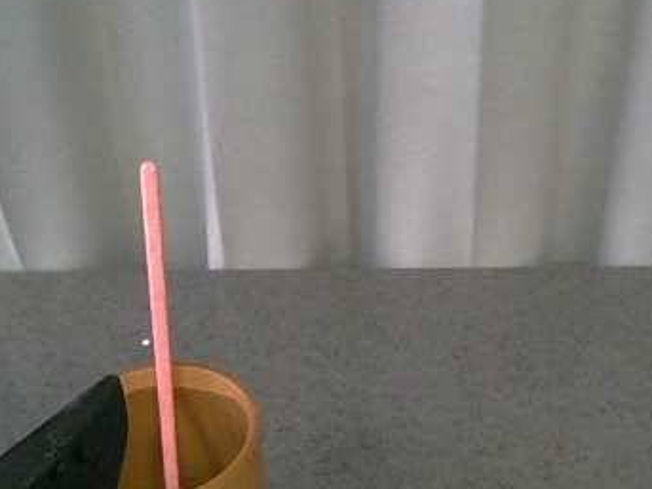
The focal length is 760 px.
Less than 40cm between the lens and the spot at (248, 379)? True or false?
false
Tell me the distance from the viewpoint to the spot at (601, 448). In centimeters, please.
45.9cm
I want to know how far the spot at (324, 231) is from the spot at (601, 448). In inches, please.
11.3in
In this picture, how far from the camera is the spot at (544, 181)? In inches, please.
24.0in
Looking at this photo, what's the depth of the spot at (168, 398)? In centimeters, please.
32.7cm
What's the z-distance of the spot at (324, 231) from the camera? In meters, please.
0.643m
